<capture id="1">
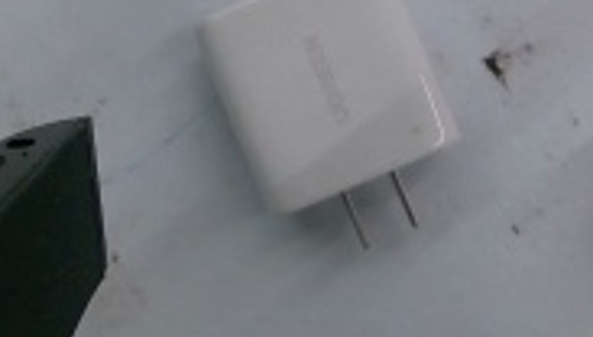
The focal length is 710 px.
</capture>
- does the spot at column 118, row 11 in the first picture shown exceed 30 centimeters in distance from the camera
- no
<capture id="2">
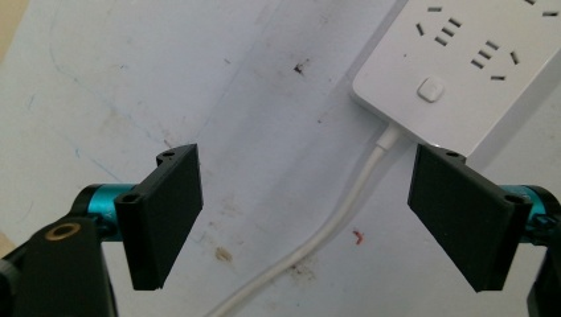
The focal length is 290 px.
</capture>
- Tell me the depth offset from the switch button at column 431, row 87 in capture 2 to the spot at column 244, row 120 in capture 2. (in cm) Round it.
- 6 centimeters
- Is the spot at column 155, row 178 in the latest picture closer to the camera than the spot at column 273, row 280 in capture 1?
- yes
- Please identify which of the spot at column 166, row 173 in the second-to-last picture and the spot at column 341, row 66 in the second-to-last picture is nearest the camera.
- the spot at column 341, row 66 in the second-to-last picture
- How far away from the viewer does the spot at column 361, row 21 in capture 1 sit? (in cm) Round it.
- 16 centimeters
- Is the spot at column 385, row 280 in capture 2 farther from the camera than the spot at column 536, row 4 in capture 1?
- yes
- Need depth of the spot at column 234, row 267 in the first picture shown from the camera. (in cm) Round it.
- 18 centimeters
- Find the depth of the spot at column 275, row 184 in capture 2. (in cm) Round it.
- 23 centimeters
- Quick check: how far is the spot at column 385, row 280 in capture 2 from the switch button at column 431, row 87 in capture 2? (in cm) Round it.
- 14 centimeters
